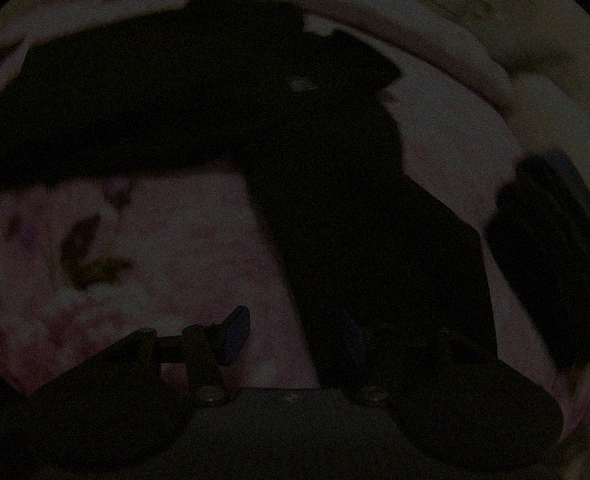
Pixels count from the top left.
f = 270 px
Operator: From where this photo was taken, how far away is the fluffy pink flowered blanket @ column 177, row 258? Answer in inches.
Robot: 6.6 inches
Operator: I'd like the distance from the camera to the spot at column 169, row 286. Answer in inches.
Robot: 6.2 inches
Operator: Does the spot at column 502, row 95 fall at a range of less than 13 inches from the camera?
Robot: No
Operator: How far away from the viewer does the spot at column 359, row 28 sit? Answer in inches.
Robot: 24.0 inches
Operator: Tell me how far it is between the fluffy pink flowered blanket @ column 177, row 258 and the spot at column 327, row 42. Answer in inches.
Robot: 17.6 inches
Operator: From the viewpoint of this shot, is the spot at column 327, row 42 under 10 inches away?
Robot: No
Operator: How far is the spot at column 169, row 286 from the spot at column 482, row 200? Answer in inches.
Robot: 16.4 inches
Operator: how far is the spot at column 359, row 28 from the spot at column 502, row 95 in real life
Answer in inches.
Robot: 20.5 inches
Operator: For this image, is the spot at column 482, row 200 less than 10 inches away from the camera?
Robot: No
